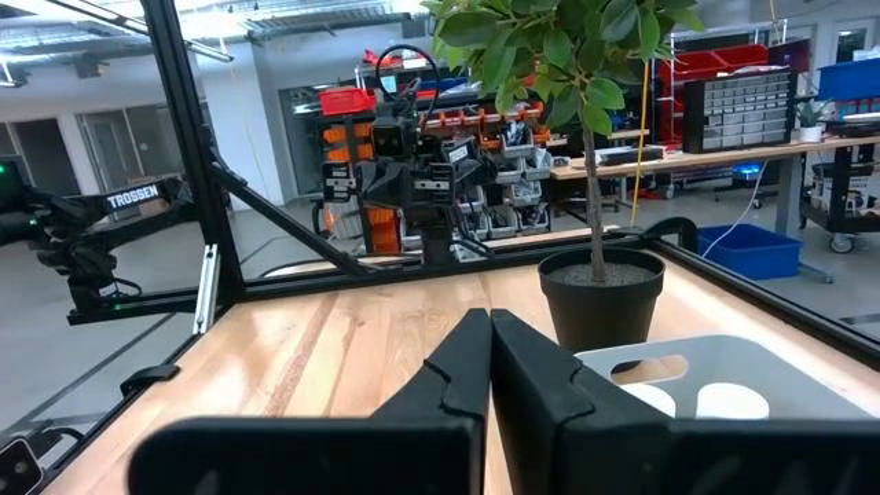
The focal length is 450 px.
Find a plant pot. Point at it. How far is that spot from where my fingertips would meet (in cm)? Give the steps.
Where the fingertips would meet: at (484, 325), depth ≈ 10.9 cm
Plant pot: at (600, 314), depth ≈ 41.3 cm
Ahead = object depth − fingertip depth = 41.3 − 10.9 = 30.4 cm
Right of the fingertips ≈ 13.7 cm
Down from the fingertips ≈ 4.2 cm
Total distance = √(ahead² + right² + down²) = √(30.4² + 13.7² + 4.2²) = 33.6 cm
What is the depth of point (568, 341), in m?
0.45
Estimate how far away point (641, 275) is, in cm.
43.7
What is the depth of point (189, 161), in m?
0.67
